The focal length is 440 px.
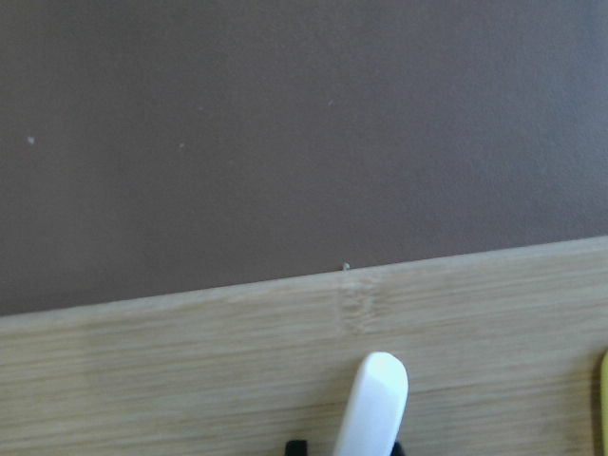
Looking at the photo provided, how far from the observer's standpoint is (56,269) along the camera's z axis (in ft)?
0.538

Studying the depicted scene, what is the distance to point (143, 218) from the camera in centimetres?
16.2

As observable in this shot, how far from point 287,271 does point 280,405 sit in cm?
4.6

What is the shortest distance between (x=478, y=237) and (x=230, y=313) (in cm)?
9.3

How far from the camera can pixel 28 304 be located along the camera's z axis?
0.541ft

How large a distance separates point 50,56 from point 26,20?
0.016 meters

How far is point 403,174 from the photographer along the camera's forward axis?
16.0 cm

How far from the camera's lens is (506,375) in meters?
0.146

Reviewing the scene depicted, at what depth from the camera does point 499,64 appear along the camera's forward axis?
0.514 ft

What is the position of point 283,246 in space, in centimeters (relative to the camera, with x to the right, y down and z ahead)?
(-0.8, 0.7, 16.2)

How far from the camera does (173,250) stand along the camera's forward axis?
0.534 ft

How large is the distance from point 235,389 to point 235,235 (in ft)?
0.177

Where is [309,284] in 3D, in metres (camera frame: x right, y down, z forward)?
(0.001, 0.019, 0.147)

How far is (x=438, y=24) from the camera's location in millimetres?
156

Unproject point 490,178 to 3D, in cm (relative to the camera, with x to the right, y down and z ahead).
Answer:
(6.7, -1.8, 15.9)

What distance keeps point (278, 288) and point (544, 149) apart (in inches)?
4.23

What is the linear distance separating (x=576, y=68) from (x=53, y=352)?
0.208 m

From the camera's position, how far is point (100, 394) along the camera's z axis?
0.150m
